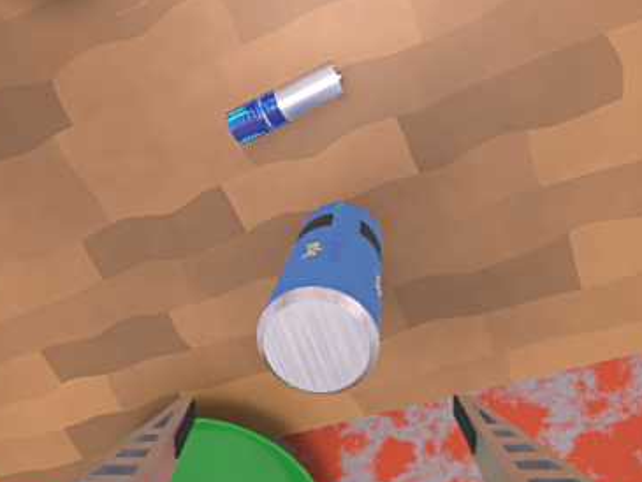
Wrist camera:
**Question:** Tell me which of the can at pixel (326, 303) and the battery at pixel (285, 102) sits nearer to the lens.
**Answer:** The can

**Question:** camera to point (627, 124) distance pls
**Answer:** Approximately 293 millimetres

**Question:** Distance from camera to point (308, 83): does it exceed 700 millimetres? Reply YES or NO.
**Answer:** NO

